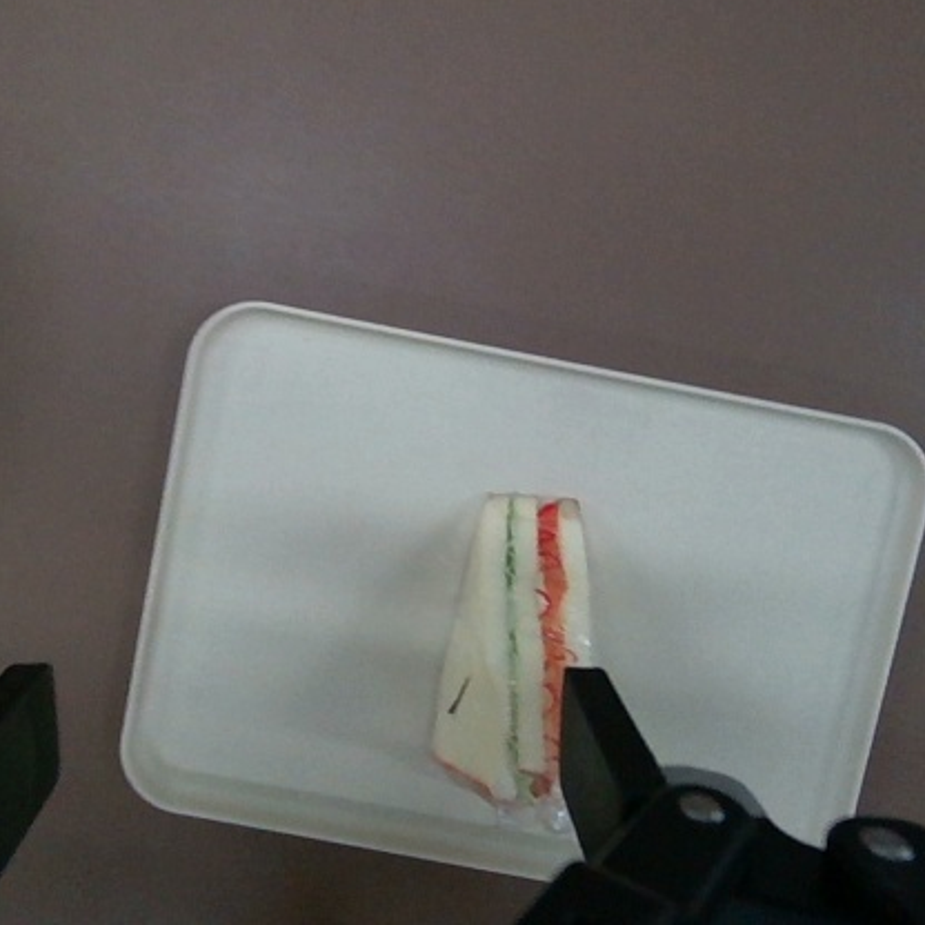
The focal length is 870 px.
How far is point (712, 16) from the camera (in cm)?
42.6
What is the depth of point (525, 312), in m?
0.43
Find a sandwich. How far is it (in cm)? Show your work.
Position in the image: (512, 637)
Edges: (486, 797), (555, 501)
Span in the image = sqrt((555 - 486)^2 + (797 - 501)^2) = 304 px
True span ≈ 14.5 cm
Depth = focal length * true span / span in the image = 870 * 14.5 / 304 = 41.5 cm
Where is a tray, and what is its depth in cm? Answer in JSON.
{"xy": [330, 503], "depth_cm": 43.8}
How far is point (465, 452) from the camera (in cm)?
43.7
